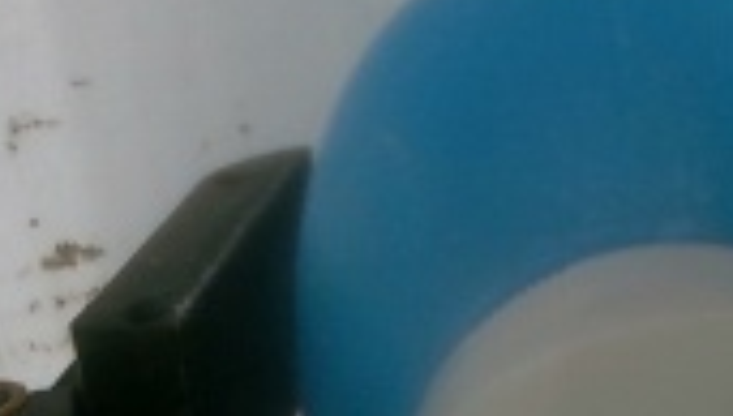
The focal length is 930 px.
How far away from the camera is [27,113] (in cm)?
24.3

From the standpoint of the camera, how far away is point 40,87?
0.241m

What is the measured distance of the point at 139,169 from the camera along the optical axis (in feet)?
0.791

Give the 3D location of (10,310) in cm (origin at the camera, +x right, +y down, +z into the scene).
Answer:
(-8.9, 2.6, 25.5)

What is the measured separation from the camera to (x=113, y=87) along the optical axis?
0.238 meters

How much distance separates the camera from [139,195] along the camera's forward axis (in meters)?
0.242

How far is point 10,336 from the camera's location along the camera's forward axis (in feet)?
0.843

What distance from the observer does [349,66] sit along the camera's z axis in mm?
226

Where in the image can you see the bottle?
(632, 139)

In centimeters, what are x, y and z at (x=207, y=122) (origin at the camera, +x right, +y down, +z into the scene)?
(-3.7, -2.1, 23.5)

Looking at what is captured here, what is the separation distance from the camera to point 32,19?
9.35 inches
